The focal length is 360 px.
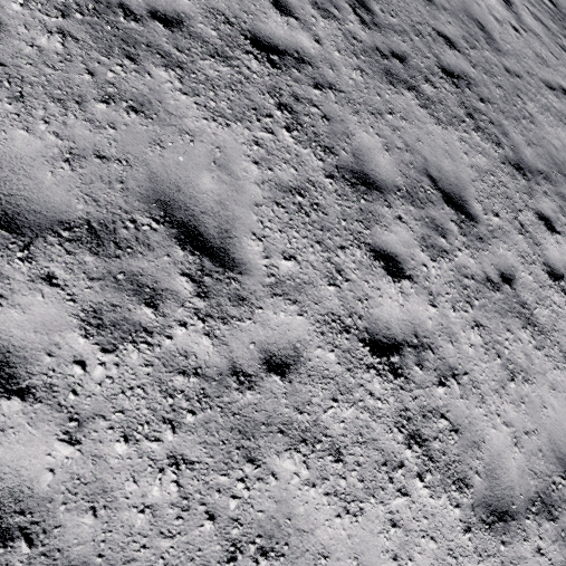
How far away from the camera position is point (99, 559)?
91.9 inches

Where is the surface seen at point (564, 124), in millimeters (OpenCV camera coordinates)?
(6440, -3673, 8746)

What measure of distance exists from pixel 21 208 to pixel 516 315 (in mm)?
6169

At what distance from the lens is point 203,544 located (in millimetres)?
2678

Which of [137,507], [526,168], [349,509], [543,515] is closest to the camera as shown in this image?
[137,507]

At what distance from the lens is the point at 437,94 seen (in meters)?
6.46

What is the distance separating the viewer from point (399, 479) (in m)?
3.68

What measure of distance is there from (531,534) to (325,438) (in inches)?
116

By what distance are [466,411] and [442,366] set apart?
56 centimetres

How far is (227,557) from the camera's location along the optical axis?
2.73m

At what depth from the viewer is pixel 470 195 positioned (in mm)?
5879

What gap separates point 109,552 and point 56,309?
1.73 metres

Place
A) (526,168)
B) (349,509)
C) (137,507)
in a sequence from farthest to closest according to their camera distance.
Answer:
(526,168) > (349,509) > (137,507)

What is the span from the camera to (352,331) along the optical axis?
12.9 feet

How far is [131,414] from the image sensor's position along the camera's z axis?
267cm

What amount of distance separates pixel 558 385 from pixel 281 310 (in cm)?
443

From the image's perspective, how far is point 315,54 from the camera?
16.9 ft

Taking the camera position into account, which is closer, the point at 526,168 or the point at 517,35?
the point at 526,168

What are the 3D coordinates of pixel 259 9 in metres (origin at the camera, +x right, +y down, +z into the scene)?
(-0.34, -3.81, 4.88)

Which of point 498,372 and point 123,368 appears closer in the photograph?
point 123,368

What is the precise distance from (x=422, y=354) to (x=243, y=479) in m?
2.50

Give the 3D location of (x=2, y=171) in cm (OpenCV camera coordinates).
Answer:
(-226, -90, 268)

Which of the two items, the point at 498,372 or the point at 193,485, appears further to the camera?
the point at 498,372
